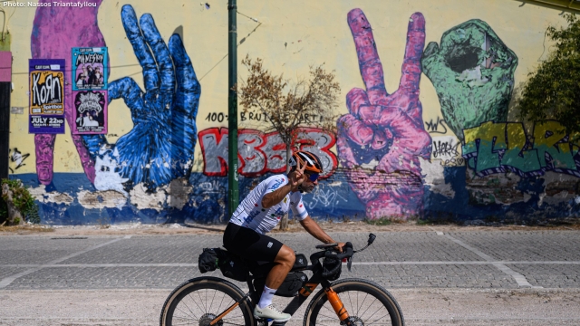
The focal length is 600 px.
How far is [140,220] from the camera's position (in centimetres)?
1669

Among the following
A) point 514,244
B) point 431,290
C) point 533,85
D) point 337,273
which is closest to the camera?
point 337,273

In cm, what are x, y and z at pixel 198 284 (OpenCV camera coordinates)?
(-74, 99, 489)

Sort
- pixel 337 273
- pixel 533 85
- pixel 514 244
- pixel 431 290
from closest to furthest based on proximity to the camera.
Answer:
1. pixel 337 273
2. pixel 431 290
3. pixel 514 244
4. pixel 533 85

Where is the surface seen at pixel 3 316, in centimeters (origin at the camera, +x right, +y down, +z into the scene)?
(-312, 167, 655)

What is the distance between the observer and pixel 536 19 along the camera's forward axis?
54.0 feet

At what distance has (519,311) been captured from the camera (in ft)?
21.6

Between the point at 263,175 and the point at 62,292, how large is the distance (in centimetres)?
913

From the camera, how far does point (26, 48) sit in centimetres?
1664

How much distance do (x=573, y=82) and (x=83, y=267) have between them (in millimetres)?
11485

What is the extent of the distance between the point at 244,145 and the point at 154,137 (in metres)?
2.48

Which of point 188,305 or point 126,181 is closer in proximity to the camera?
point 188,305

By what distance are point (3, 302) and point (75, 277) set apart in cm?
153

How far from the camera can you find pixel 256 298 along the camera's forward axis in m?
4.82

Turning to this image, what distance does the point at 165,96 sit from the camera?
16531mm

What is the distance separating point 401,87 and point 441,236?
483 centimetres

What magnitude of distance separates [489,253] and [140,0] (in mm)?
11451

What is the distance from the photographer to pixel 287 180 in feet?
15.2

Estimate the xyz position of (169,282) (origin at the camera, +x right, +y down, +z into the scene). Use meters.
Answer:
(-1.64, 1.63, 8.23)

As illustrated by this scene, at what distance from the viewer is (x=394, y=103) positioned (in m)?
16.5

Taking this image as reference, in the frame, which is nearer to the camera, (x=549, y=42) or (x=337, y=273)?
(x=337, y=273)

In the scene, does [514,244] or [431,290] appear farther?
[514,244]

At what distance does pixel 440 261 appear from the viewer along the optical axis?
970 cm
